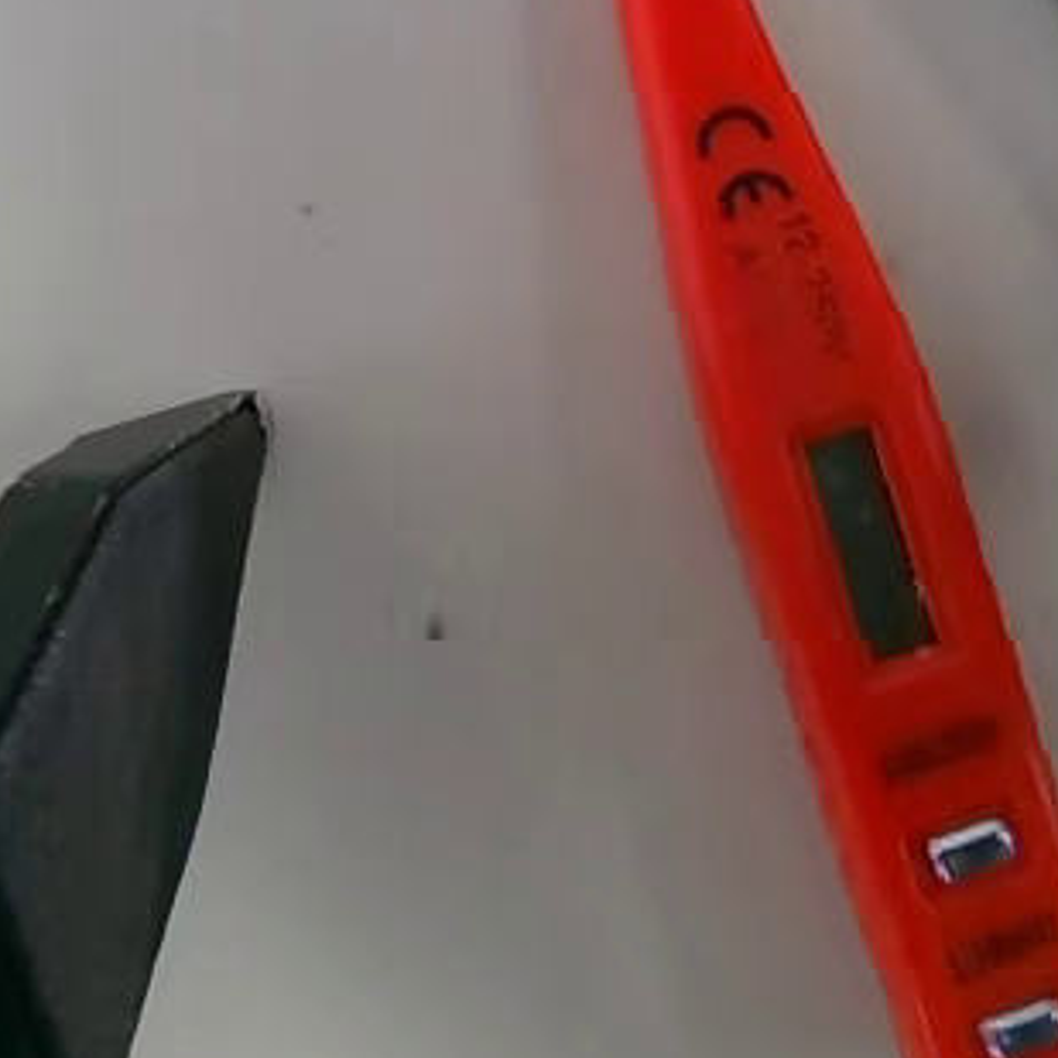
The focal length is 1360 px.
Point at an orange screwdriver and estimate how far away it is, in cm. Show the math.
Pixel: (840, 470)
Endpoints: (690, 371), (896, 306)
Size in pixels = √((896 - 690)² + (371 - 306)²) = 216 px
Real size ≈ 1.5 cm
Distance from the camera = focal length · real size / size in pixels = 1360 · 1.5 / 216 = 9.4 cm
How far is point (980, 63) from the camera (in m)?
0.107
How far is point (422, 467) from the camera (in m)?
0.104
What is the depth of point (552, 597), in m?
0.105
